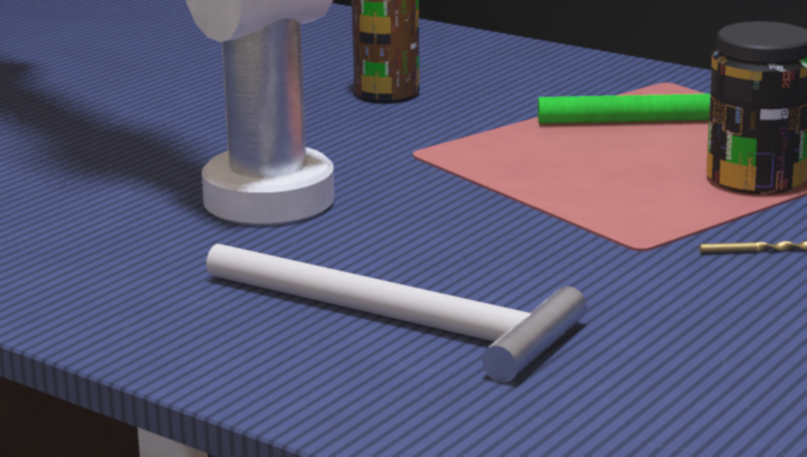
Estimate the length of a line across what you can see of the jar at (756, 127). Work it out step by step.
Physical span ≈ 14.6 cm
Opposite edges: (756, 22), (756, 193)
Span in the image = 193 - 22 = 171 px
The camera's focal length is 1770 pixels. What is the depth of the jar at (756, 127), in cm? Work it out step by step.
Depth = focal length * physical span / span in the image = 1770 * 14.6 / 171 = 151.1 cm
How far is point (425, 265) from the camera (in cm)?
137.2
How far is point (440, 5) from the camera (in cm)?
223.3
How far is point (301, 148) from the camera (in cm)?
146.8
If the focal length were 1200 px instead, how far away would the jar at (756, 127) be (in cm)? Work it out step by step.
Depth = focal length * physical span / span in the image = 1200 * 14.6 / 171 = 102.5 cm
